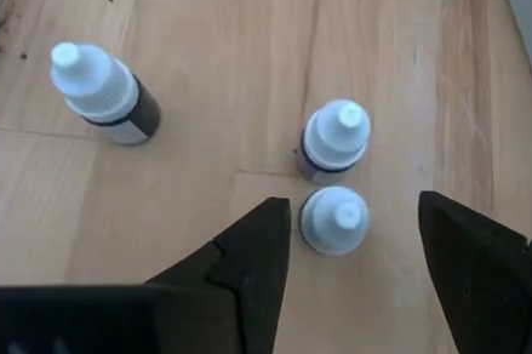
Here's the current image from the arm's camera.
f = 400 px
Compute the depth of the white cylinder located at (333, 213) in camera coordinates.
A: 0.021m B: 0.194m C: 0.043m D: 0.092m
D: 0.092m
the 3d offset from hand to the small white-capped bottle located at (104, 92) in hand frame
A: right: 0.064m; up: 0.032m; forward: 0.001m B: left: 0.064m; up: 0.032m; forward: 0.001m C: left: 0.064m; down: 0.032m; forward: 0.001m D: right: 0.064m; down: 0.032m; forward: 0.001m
B: left: 0.064m; up: 0.032m; forward: 0.001m
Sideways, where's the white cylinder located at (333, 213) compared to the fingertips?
Left: 0.007m
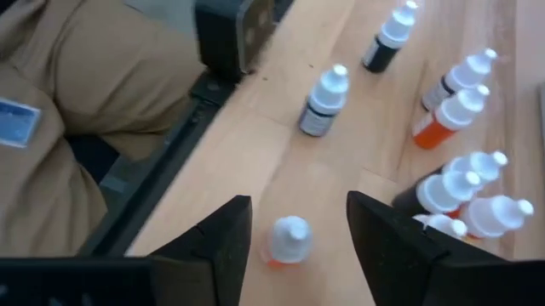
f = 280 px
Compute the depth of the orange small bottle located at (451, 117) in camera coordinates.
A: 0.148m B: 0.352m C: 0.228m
A: 0.148m
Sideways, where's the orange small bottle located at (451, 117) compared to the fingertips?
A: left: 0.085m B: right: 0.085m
B: right: 0.085m
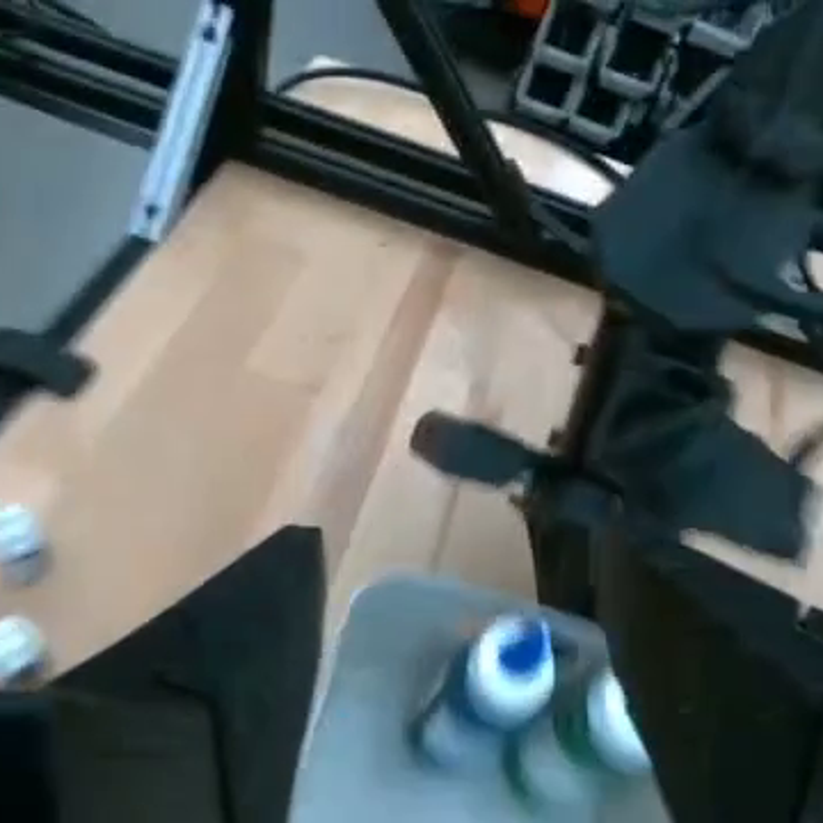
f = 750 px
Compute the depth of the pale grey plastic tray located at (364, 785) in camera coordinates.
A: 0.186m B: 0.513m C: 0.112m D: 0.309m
D: 0.309m
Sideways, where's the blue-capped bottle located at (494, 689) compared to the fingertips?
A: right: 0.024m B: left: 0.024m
A: right: 0.024m
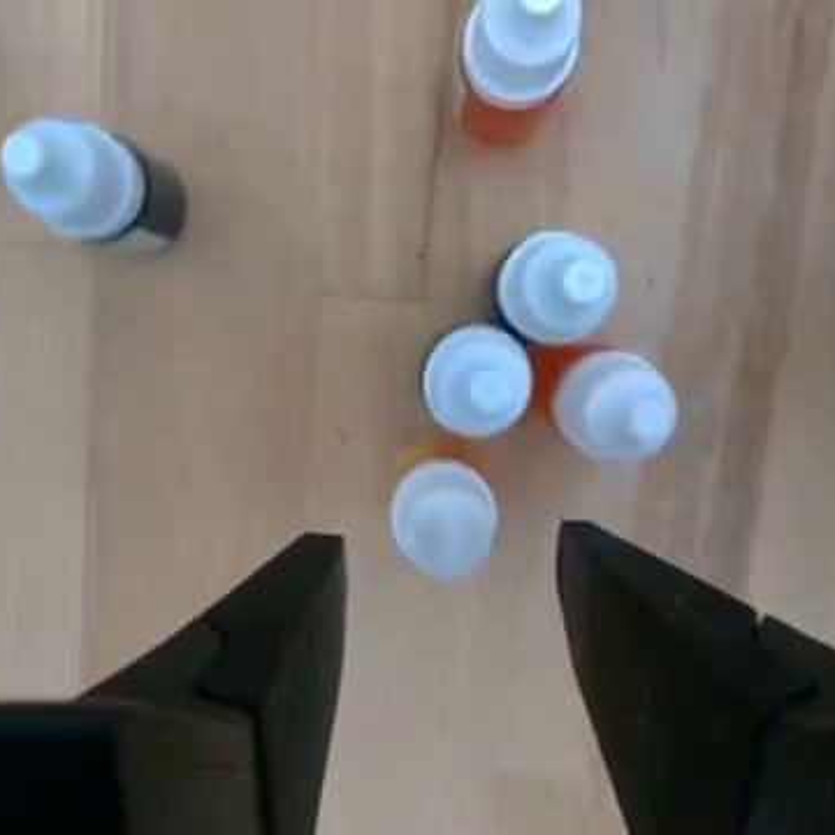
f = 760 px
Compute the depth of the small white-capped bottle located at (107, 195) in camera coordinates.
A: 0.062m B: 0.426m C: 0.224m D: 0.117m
D: 0.117m
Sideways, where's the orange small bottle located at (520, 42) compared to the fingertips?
Right: 0.009m
